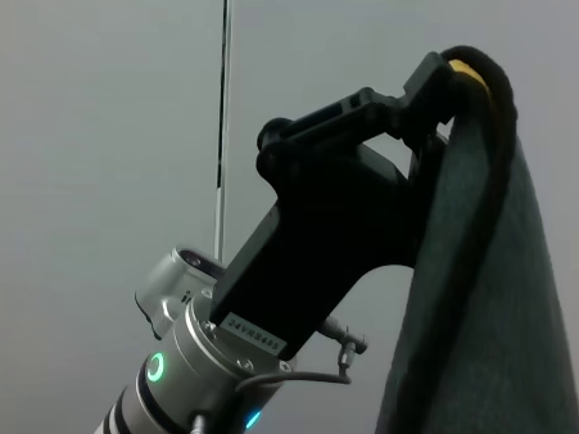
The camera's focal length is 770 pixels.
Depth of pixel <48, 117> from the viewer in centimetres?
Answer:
64.0 cm
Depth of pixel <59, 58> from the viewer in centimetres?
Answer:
64.6 cm
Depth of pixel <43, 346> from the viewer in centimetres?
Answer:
62.3 cm
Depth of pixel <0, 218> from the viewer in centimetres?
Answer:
62.6 cm
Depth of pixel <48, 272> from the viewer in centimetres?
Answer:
62.8 cm
